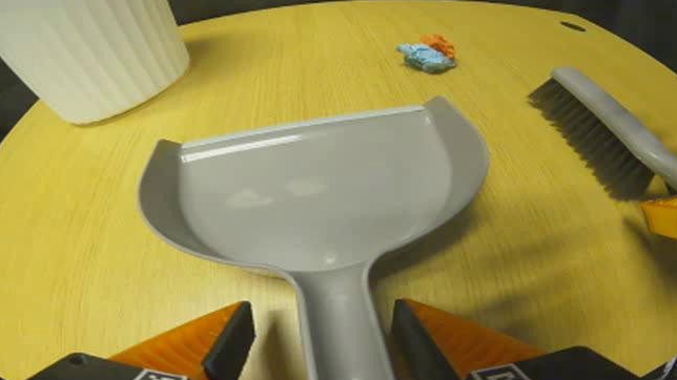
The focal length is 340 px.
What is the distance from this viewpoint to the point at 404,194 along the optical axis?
0.632ft

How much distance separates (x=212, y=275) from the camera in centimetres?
17.4

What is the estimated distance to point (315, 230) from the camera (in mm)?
183

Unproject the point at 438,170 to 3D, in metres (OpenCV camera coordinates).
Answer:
(0.062, -0.014, 0.200)

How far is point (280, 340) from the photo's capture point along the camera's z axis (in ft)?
0.491

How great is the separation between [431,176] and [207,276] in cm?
14.9

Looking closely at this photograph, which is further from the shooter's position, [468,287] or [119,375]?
[468,287]

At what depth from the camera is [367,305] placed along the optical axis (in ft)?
0.412

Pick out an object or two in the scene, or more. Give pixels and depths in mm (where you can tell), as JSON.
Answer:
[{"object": "dustpan", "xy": [319, 190], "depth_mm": 199}, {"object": "white ribbed garbage bin", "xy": [82, 33]}]

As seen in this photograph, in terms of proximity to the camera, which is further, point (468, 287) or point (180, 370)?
point (468, 287)

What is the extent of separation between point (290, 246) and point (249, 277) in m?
0.031

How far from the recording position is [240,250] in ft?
0.579

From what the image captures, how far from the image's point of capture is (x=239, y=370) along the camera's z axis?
110 millimetres

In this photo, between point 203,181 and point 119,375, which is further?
point 203,181

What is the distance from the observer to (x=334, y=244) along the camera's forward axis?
0.581 feet

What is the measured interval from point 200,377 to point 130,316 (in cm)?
11.4

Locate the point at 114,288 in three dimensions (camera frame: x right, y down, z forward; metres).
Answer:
(-0.140, 0.071, 0.167)

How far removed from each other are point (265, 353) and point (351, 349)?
53mm
